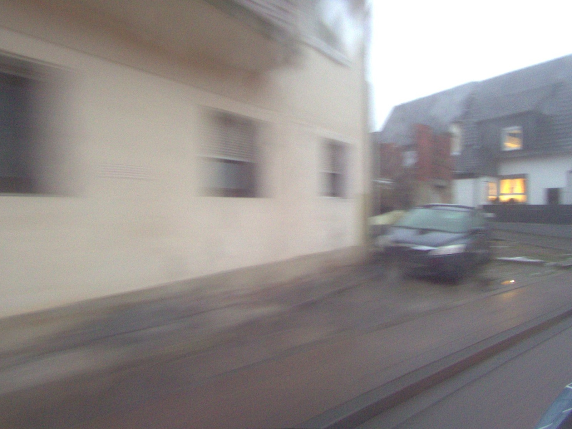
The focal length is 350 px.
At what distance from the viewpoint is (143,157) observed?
4.16 meters

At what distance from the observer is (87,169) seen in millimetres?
3686

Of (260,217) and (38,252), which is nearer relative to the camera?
(38,252)

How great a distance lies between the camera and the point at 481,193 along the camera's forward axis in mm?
17597

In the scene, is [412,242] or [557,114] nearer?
[412,242]

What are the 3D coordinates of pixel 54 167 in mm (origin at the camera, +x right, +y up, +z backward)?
(-2317, 453, -3595)

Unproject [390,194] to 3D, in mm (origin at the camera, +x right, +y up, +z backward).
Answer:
(3273, 599, -11006)

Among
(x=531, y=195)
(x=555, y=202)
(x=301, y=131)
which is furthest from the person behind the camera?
(x=531, y=195)

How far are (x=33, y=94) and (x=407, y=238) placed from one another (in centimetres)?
627

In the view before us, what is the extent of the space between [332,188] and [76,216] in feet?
17.6

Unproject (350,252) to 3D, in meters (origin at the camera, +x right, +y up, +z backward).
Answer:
(1.43, -0.82, -7.86)

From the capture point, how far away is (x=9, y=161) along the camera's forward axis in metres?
3.46

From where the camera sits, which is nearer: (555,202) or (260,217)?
(260,217)

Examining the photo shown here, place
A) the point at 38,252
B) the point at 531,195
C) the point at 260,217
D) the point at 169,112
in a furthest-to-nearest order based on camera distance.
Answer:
the point at 531,195
the point at 260,217
the point at 169,112
the point at 38,252

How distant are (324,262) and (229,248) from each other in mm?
2515

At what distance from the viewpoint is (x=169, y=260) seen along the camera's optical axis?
4398 mm

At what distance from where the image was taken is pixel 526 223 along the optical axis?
52.9 ft

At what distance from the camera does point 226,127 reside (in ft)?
18.0

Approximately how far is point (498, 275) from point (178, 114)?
7.11 m

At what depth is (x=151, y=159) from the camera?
426 cm

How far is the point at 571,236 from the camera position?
14.9 m

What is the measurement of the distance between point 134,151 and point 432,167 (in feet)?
36.2

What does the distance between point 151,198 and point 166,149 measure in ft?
2.00
